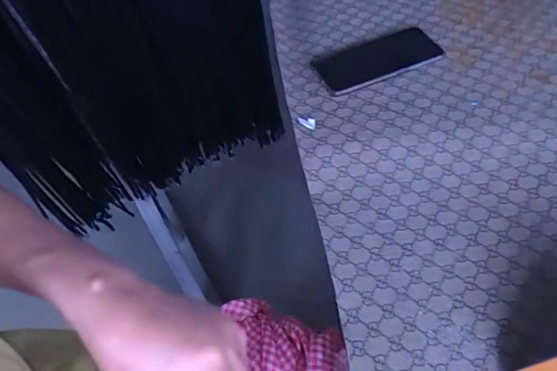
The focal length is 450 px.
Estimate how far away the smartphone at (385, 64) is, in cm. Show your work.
Edges: (321, 79), (430, 38)
Physical size across the view: about 15.1 cm
Apparent size = sqrt((430 - 321)^2 + (79 - 38)^2) = 116 px
Distance = focal length * physical size / apparent size = 450 * 15.1 / 116 = 58.6 cm
